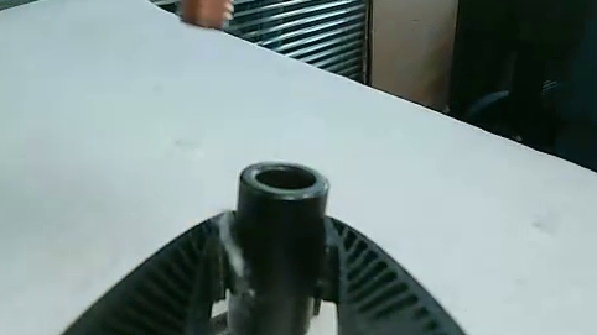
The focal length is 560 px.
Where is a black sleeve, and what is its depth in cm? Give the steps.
Position in the image: (281, 250)
Opposite edges: (224, 250), (324, 258)
Size in pixels = sqrt((324 - 224)**2 + (258 - 250)**2) = 100 px
Real size ~ 2.2 cm
Distance = focal length * real size / size in pixels = 560 * 2.2 / 100 = 12.3 cm
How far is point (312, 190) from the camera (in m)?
0.121
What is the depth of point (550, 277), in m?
0.314
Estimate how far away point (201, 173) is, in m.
0.368
